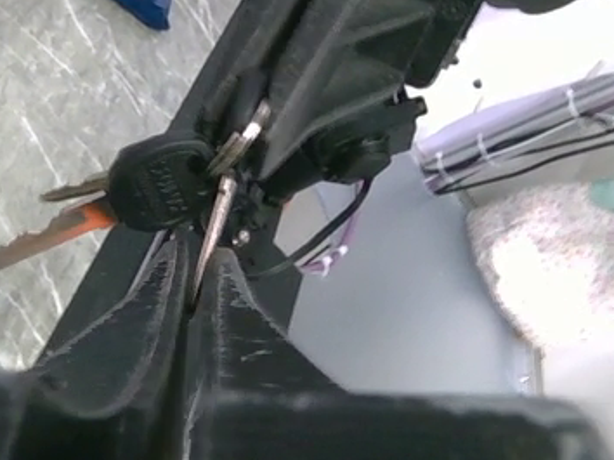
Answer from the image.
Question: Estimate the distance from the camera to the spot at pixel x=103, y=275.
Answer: 406 mm

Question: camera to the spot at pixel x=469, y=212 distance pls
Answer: 915 mm

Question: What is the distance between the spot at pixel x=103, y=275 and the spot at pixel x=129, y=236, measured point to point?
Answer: 37 mm

